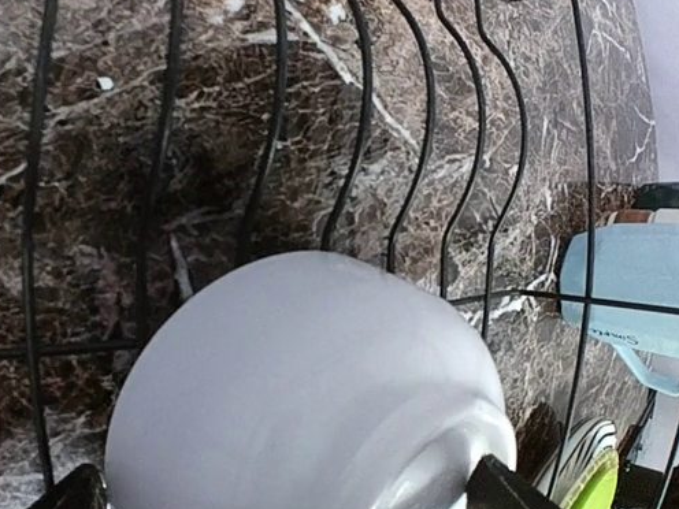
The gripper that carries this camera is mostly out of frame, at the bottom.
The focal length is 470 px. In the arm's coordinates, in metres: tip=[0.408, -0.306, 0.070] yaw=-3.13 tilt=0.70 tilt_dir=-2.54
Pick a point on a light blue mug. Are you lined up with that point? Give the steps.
Light blue mug: at (649, 264)
Where the gripper would land if it went straight down: (288, 491)
Offset right in the picture ≈ 0.238 m
Offset up in the picture ≈ 0.031 m
Picture right, in the arm's axes = (cos(yaw), sin(yaw)) = (cos(-3.13), sin(-3.13)) = (-1.000, -0.012)
Picture up, in the arm's axes = (-sin(yaw), cos(yaw)) = (0.012, -1.000)
Move = offset right · picture right + offset up · picture up = 0.238 · (-1.000, -0.012) + 0.031 · (0.012, -1.000) = (-0.238, -0.034) m
New position = tip + move = (0.408, -0.306) + (-0.238, -0.034) = (0.170, -0.340) m
Distance to move = √((-0.238)² + (-0.034)²) = 0.240 m
Lined up (within 0.02 m)? 0.240 ≥ 0.02, so no
